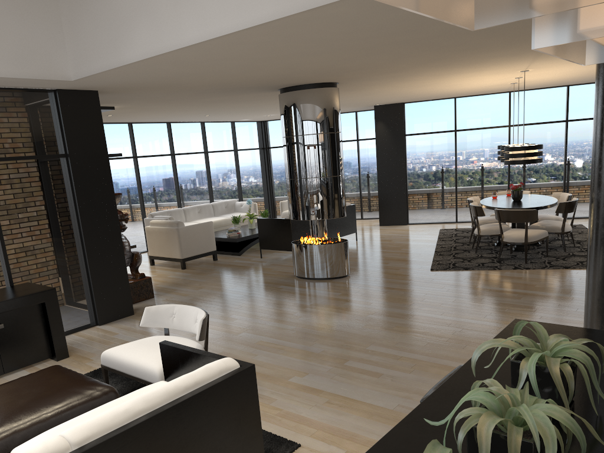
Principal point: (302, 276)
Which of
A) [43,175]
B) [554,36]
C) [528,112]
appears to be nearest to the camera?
[554,36]

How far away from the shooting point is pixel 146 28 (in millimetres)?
4366

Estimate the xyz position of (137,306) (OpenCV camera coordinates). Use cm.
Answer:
(-223, 41, 706)

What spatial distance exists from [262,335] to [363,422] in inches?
83.1

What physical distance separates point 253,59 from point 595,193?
3308mm

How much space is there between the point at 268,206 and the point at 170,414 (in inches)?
479

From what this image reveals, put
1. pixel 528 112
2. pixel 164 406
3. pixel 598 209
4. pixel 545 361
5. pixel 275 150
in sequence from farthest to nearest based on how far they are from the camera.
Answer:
pixel 275 150
pixel 528 112
pixel 598 209
pixel 164 406
pixel 545 361

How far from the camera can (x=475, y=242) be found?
885 cm

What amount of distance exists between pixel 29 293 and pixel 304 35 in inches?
137

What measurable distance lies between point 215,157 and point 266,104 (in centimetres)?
374

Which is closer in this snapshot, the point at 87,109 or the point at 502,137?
the point at 87,109

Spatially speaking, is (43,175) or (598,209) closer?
(598,209)

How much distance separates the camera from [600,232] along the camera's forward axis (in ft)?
9.42

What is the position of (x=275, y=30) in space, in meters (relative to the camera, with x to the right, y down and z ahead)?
(-0.20, -1.81, 3.83)

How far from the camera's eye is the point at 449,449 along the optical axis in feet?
3.35

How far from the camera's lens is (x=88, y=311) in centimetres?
631

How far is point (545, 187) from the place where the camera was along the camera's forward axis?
11.2 metres

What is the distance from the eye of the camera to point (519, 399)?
122cm

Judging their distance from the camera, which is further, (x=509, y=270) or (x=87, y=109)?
(x=509, y=270)

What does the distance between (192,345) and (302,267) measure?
3.80 meters

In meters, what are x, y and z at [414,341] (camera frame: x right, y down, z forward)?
(1.08, 0.63, 5.00)

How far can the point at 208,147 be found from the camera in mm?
12568

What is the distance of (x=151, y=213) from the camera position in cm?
1115
